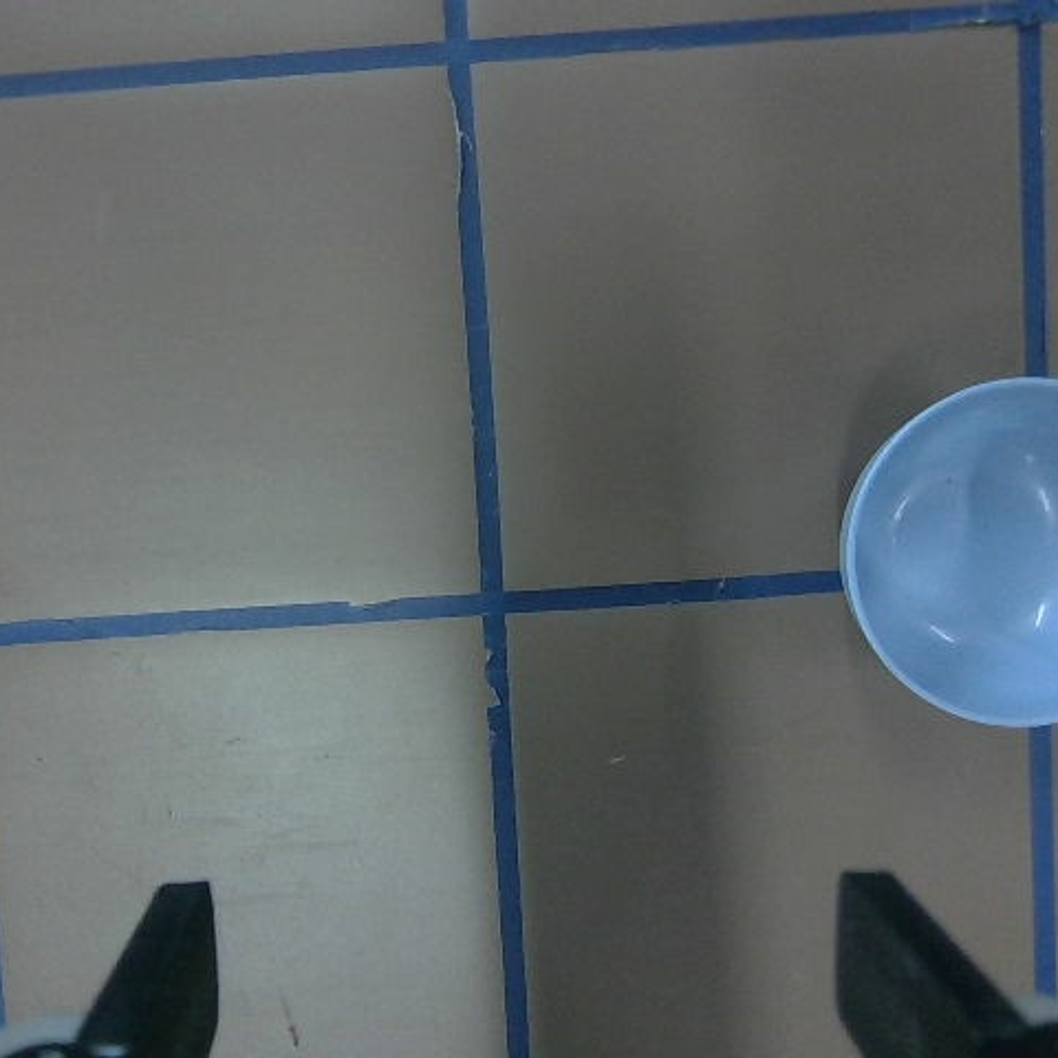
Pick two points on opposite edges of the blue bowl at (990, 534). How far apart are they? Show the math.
Real span ≈ 13.3 cm
Edges: (990, 384), (990, 721)
Span in the image = 721 − 384 = 337 px
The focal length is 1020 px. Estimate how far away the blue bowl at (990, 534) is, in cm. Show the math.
Depth = focal length × real span / span in the image = 1020 × 13.3 / 337 = 40.3 cm
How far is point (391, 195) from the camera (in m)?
0.45
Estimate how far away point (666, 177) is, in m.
0.44
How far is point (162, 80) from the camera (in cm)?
44.3
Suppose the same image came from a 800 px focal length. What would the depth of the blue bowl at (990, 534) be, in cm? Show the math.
Depth = focal length × real span / span in the image = 800 × 13.3 / 337 = 31.6 cm
